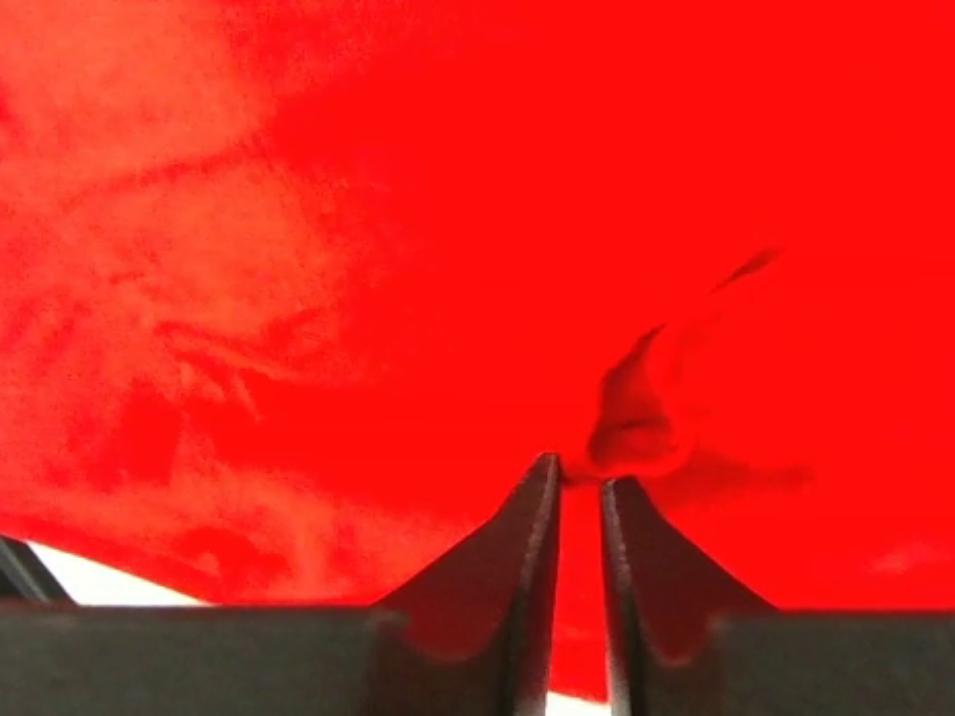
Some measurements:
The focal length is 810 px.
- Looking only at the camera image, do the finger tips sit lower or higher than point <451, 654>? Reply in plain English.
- In the camera image, the finger tips appear higher than point <451, 654>.
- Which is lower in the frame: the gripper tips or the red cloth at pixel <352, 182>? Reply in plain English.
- The gripper tips are lower in the frame.
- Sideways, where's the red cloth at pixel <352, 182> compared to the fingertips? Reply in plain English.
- The side offset from the fingertips to the red cloth at pixel <352, 182> works out to 0.048 metres left.
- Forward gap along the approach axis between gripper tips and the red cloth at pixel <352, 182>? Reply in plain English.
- Looking down the gripper's axis, the fingertips are behind the red cloth at pixel <352, 182> by 0.058 metres.
